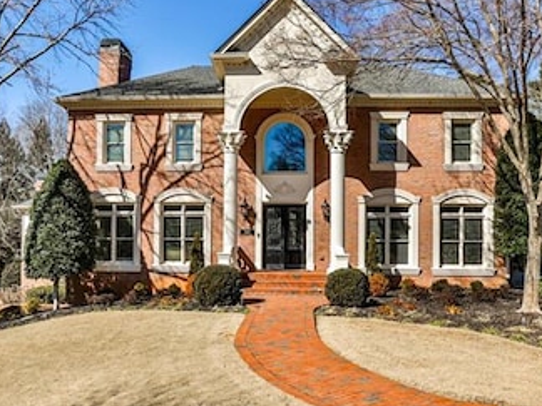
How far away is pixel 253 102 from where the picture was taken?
16.3 metres

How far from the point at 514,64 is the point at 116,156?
11757 millimetres

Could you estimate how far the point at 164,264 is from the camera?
53.5 ft

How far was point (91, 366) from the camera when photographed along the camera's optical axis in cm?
762

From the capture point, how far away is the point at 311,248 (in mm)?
16518

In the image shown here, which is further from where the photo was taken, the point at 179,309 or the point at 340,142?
the point at 340,142

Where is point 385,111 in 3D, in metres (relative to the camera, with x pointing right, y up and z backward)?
(3.62, 2.87, -16.65)

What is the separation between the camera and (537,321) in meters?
10.8

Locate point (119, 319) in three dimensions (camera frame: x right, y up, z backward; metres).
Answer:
(-3.48, -2.70, -11.44)

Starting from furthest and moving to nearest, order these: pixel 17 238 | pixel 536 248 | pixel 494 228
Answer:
pixel 17 238, pixel 494 228, pixel 536 248

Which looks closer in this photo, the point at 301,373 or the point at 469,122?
the point at 301,373

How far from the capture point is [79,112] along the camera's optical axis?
55.2ft

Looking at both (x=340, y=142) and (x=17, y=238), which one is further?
(x=17, y=238)

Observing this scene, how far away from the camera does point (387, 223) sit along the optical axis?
16397 millimetres

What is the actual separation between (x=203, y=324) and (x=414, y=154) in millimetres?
9418

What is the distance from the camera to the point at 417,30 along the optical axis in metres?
12.2

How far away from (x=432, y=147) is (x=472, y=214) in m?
2.47

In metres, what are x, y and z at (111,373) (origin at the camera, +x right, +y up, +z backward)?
(-2.32, -2.48, -7.17)

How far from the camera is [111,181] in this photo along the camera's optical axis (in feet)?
54.6

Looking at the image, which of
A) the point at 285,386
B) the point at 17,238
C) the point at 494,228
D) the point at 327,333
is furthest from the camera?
the point at 17,238

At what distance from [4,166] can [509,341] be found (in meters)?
30.2

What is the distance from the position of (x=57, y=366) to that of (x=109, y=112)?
1078cm

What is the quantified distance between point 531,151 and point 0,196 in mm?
27819
